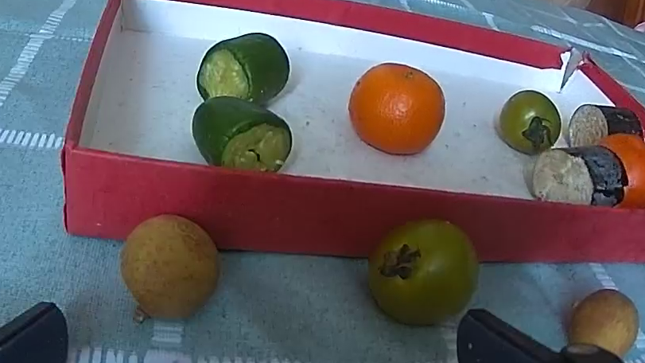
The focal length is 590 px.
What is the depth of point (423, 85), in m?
0.25
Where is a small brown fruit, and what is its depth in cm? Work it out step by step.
Position in the image: (166, 255)
Endpoints: (169, 215), (169, 318)
Span in pixels = 318 - 215 = 103 px
Physical span ~ 2.8 cm
Depth = focal length * physical span / span in pixels = 590 * 2.8 / 103 = 16.0 cm
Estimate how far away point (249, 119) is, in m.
0.21
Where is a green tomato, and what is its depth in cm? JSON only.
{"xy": [528, 115], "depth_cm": 27.9}
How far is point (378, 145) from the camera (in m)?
0.25
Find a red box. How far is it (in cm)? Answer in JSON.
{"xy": [130, 162], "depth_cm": 16.5}
